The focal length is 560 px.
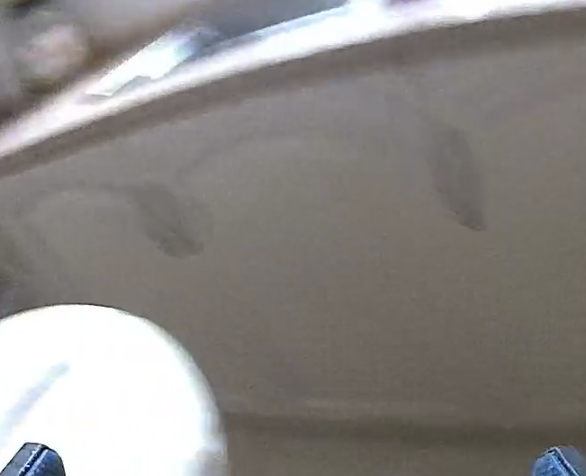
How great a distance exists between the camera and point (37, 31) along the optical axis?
46.78 inches

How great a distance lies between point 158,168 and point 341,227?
26.0 centimetres

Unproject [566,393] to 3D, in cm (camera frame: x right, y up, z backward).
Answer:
(42.7, -23.4, -76.2)

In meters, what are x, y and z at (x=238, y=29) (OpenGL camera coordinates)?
(-0.115, 0.451, -1.129)

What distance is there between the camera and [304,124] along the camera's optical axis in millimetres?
626

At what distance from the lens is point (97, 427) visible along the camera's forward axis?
337mm

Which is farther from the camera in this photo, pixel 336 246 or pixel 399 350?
pixel 399 350

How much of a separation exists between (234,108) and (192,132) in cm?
7.4

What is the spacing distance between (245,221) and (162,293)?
257mm

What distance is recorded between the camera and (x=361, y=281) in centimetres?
75.6

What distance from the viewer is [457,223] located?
0.64 m

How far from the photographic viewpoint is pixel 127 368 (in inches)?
14.91

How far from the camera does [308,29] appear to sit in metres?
0.63

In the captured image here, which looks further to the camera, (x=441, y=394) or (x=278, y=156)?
(x=441, y=394)

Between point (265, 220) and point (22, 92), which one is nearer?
point (265, 220)

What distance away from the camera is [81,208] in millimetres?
847

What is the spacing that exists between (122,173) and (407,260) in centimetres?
41.5

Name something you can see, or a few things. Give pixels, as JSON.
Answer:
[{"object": "round marble table", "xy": [49, 434]}]
